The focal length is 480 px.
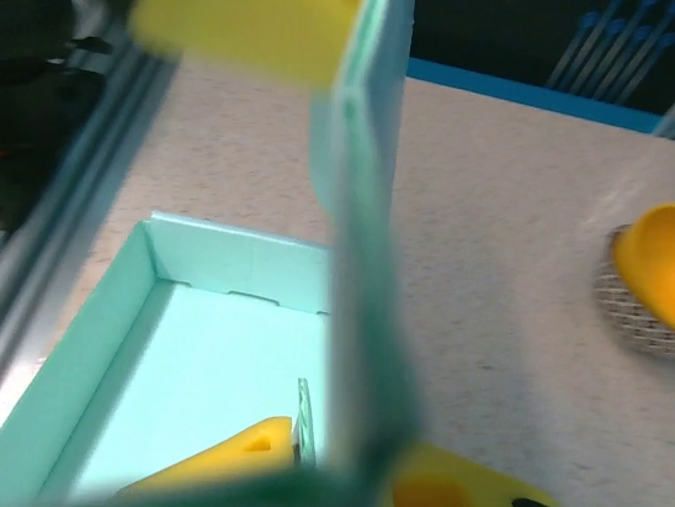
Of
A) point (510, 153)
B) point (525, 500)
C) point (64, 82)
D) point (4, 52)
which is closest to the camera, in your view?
point (525, 500)

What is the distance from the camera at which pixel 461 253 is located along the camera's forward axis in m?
0.426

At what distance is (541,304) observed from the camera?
0.410m

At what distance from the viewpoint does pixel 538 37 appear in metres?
0.646

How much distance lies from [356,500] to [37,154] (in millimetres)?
404

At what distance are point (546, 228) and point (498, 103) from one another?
217mm

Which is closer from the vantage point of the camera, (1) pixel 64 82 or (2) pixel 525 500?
(2) pixel 525 500

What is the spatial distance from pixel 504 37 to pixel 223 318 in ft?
1.820

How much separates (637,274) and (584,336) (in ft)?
0.241

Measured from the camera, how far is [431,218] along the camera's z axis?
0.446m

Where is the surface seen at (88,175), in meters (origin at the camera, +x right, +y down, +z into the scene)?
(-0.202, -0.063, 0.382)

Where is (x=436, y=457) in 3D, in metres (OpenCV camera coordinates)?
(0.015, 0.031, 0.073)

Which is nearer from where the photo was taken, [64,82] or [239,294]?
[239,294]

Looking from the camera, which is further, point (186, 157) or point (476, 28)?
point (476, 28)

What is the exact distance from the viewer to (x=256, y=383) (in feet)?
0.924

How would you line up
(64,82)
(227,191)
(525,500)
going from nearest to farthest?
(525,500) < (227,191) < (64,82)

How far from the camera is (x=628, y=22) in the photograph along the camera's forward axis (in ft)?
2.066

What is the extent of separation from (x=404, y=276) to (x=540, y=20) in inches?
17.53

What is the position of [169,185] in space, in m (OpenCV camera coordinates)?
(-0.140, -0.056, 0.396)

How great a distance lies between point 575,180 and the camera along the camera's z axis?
54.5 cm

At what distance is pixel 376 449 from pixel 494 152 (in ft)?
1.687

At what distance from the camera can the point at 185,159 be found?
0.420 meters

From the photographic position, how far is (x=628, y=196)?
548mm
